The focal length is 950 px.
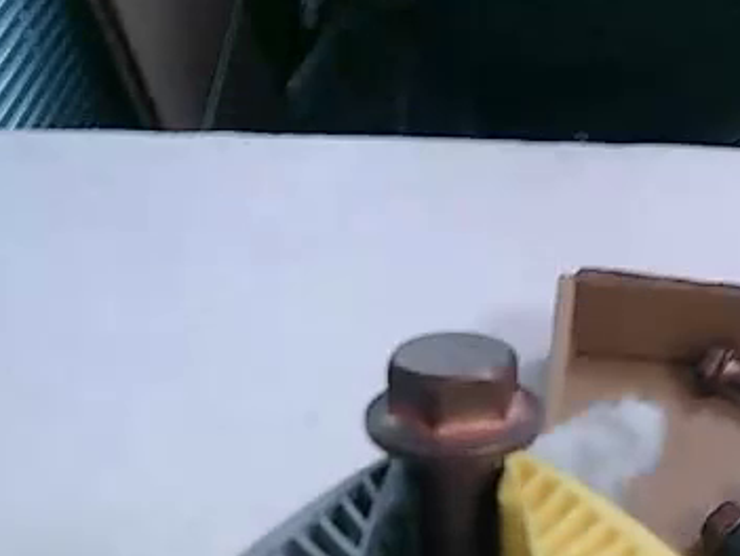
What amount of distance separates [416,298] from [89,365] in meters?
0.132

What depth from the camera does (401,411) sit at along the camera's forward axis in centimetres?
12.2

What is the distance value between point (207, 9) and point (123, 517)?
5.142 ft

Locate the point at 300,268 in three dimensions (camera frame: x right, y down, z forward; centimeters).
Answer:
(-3.0, -0.4, 42.0)

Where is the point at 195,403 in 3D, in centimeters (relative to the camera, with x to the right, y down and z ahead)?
(-6.6, 4.8, 37.2)

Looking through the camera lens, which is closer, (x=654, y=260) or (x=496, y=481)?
(x=496, y=481)

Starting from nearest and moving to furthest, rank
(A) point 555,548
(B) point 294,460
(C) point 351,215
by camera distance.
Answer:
(A) point 555,548 → (B) point 294,460 → (C) point 351,215

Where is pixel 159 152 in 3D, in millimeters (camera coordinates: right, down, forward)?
(-104, -63, 497)

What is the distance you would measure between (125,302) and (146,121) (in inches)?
47.48

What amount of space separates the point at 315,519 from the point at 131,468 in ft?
0.837

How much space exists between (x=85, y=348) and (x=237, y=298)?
6.2cm

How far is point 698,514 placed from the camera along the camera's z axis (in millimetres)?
310

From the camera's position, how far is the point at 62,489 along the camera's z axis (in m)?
0.351

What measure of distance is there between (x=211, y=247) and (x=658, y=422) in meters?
0.213

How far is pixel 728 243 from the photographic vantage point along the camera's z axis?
395 millimetres

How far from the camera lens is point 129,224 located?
0.458 m

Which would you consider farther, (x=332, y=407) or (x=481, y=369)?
(x=332, y=407)

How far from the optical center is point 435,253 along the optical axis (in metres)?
0.415

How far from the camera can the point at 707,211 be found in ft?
1.349

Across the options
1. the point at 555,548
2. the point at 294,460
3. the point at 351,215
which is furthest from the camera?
the point at 351,215

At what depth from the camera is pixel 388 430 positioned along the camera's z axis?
12.3cm

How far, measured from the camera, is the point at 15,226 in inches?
18.43

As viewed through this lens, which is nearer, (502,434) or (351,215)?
(502,434)
